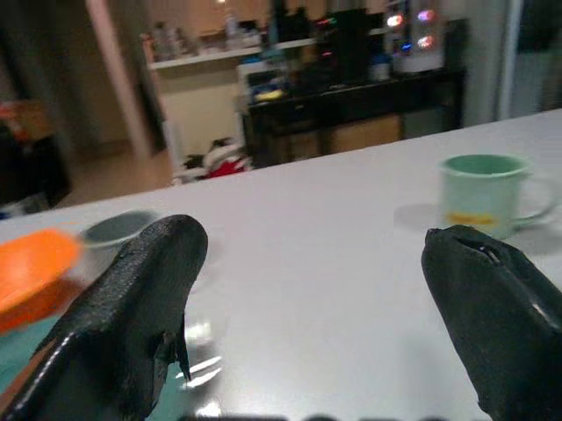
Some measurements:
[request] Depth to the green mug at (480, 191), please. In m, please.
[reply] 0.346
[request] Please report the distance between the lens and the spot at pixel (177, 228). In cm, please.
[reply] 8.4
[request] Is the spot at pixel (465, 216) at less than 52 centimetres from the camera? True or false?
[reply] True
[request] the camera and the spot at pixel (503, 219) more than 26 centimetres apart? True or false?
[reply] True
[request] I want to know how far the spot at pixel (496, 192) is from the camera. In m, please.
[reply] 0.340
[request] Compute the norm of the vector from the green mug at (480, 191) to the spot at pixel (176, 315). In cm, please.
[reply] 34.6
